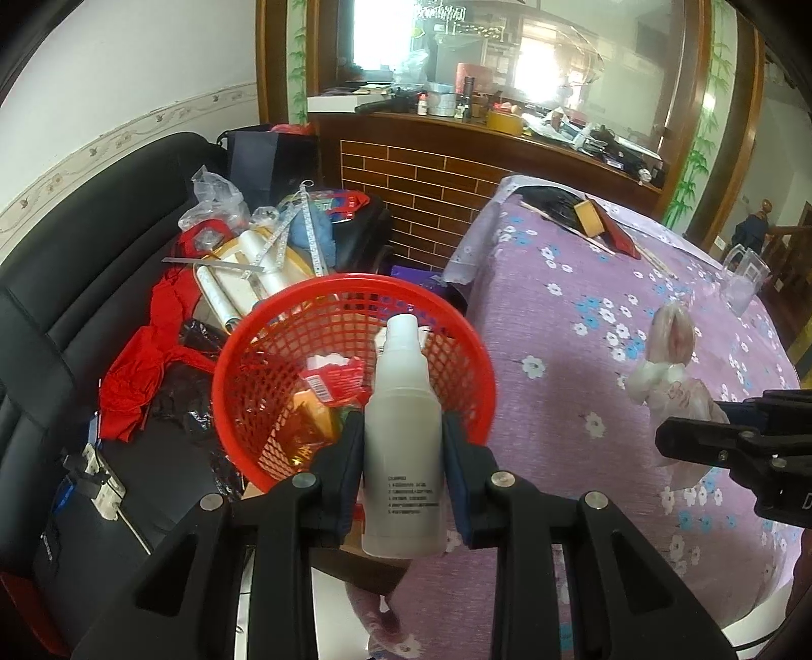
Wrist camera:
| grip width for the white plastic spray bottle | 3 centimetres |
